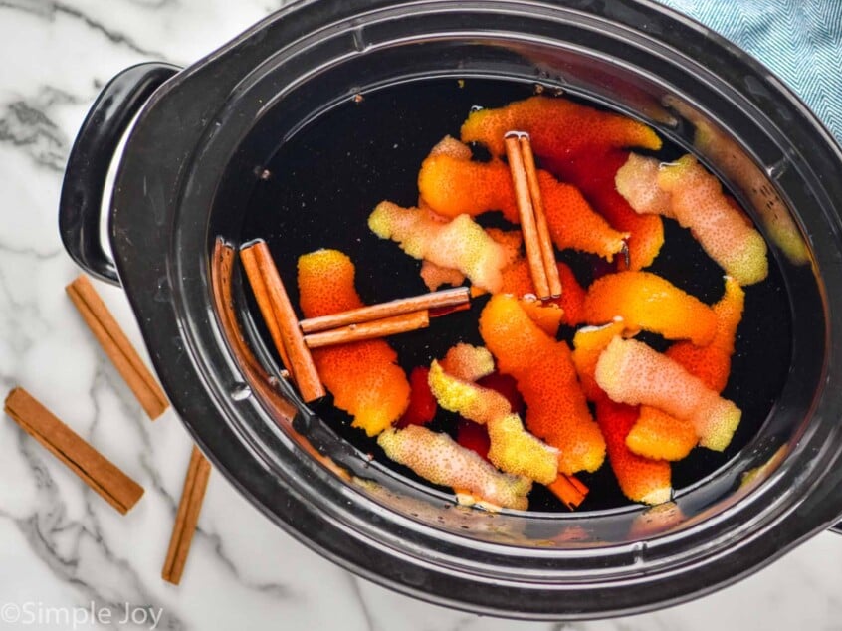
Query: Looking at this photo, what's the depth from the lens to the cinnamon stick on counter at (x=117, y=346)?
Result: 657 mm
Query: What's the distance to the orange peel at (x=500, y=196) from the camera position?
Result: 604 mm
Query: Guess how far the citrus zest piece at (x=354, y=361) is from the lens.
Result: 609 mm
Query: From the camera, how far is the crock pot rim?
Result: 572 mm
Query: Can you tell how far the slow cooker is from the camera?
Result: 581 mm
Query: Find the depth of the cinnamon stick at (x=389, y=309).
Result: 603 mm
